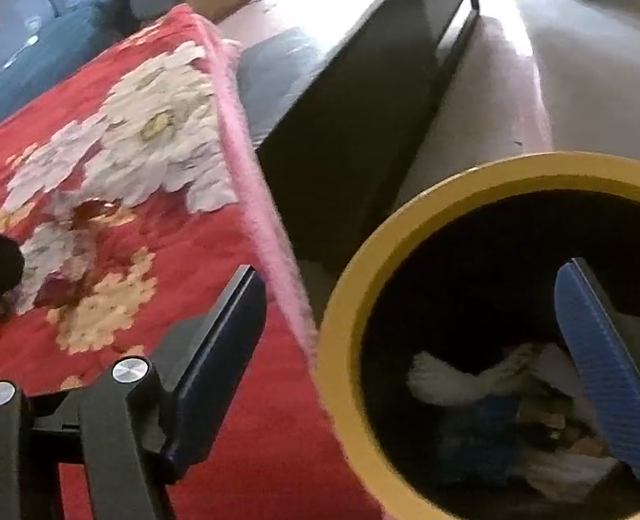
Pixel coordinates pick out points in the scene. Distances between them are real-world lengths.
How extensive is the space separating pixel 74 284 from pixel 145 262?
0.06 m

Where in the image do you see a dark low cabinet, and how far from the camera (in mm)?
[390,44], 900 mm

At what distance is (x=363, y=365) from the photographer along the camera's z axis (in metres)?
0.30

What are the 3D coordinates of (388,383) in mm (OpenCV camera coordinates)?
(44, 85, 326)

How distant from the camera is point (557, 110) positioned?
3.494 feet

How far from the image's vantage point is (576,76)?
111.1 cm

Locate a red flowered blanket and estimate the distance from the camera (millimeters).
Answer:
[103,204], 362 millimeters

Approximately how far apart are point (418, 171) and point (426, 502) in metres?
0.97

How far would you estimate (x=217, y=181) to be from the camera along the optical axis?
326 millimetres

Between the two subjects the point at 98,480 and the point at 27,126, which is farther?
the point at 27,126

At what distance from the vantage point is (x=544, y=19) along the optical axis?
4.348ft

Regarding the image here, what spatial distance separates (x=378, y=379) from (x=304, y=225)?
48.7cm

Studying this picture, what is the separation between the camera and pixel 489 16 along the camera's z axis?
1.44 meters

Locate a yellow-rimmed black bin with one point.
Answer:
[549,180]

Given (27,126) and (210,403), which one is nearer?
(210,403)

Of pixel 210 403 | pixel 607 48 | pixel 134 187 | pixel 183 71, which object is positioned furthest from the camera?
pixel 607 48

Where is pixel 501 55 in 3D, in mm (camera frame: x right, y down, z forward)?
(532, -599, 1283)

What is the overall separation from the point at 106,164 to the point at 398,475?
35.2 cm

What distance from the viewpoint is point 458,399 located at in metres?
0.35

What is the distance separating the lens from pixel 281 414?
0.20m
